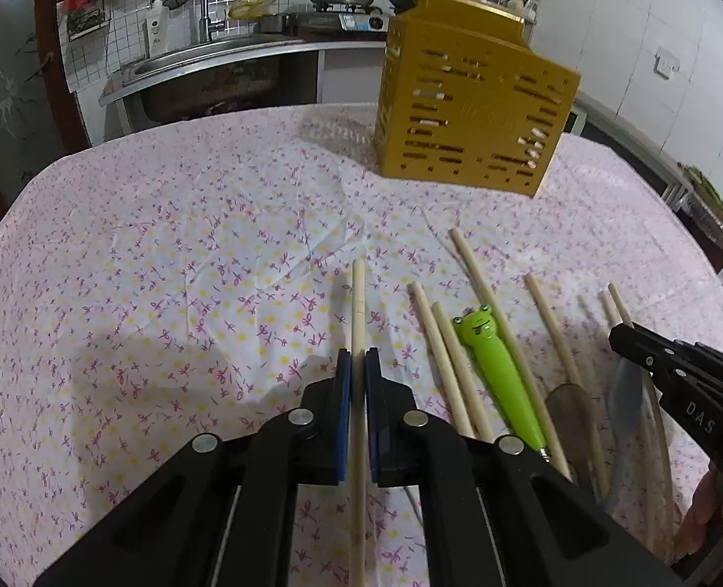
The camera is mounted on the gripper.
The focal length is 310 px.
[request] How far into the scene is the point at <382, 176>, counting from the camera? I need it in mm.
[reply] 236 mm.
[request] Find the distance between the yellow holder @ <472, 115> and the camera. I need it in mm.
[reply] 194 mm.
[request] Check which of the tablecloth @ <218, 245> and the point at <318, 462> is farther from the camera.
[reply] The tablecloth @ <218, 245>.
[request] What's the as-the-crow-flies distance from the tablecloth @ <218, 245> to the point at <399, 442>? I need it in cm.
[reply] 15.8 cm.
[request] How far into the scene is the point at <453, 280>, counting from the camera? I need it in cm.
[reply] 17.8 cm.
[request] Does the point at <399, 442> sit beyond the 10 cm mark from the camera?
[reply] No.
